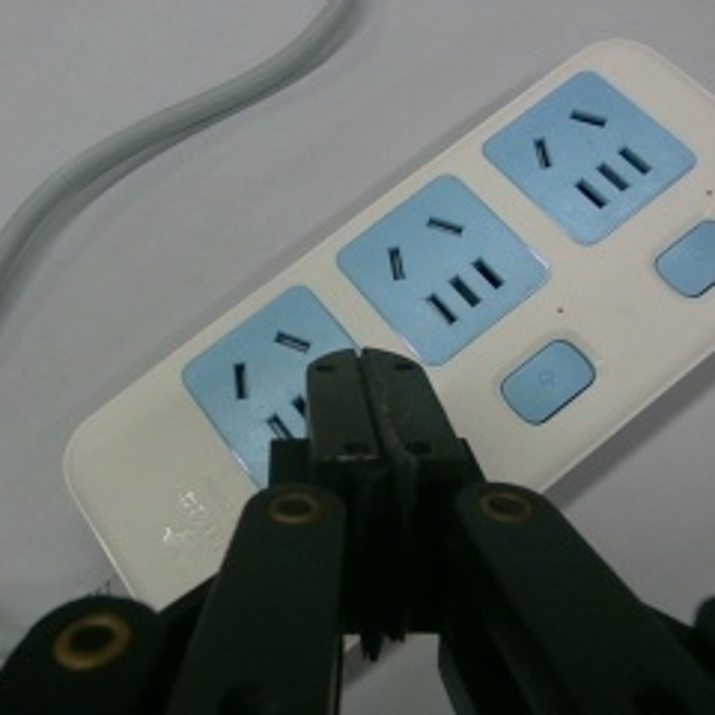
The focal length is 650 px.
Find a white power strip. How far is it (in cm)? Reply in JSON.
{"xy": [585, 245], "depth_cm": 13.6}
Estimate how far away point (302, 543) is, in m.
0.07
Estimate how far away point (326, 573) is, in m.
0.06
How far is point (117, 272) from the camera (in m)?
0.18
